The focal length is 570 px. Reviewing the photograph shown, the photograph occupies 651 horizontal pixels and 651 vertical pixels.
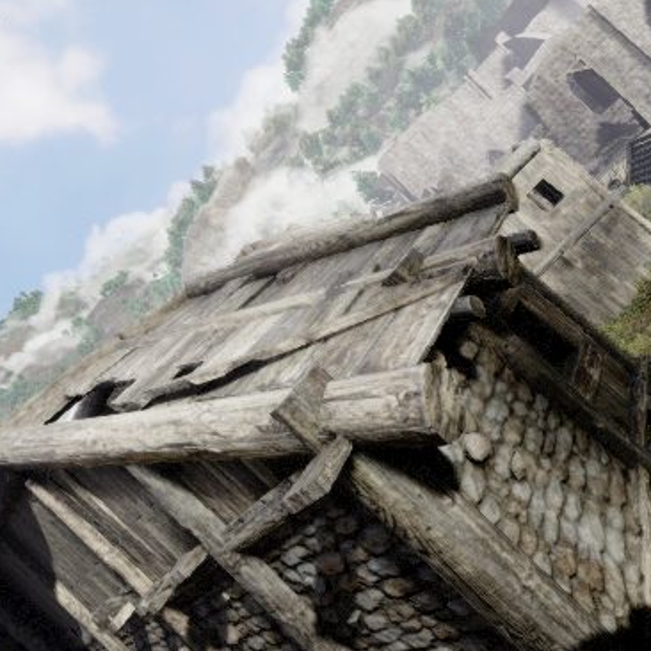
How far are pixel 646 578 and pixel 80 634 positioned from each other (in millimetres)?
9165

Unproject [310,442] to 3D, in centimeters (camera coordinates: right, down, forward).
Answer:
(-13, 92, 443)

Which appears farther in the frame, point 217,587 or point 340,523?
point 217,587

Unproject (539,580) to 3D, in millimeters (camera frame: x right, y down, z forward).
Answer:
(1571, 1902, 4322)

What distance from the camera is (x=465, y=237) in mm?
6901

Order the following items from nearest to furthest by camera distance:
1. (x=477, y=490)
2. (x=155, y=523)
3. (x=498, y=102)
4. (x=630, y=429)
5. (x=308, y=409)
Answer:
(x=308, y=409)
(x=477, y=490)
(x=155, y=523)
(x=630, y=429)
(x=498, y=102)

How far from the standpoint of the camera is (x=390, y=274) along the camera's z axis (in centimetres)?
638

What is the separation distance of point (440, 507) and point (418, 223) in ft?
16.2

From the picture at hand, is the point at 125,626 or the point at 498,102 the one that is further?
the point at 498,102

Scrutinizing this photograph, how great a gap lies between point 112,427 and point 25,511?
3.57m

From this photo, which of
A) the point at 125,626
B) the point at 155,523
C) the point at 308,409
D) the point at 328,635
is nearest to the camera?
the point at 308,409

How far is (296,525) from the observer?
5.29 metres

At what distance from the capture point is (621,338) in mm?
17251

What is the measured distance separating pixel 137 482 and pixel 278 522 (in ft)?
6.66

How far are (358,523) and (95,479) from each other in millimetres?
3687

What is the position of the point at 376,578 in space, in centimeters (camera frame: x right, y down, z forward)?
(44, 227, 506)

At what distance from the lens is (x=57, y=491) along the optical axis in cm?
728

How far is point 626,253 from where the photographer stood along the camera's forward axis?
60.3ft

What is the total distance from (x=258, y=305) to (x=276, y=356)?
102 inches

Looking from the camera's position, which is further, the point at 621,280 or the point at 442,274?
the point at 621,280

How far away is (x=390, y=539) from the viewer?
477cm

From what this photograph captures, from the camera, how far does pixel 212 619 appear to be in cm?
704

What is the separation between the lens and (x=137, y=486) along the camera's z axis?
6.33 m
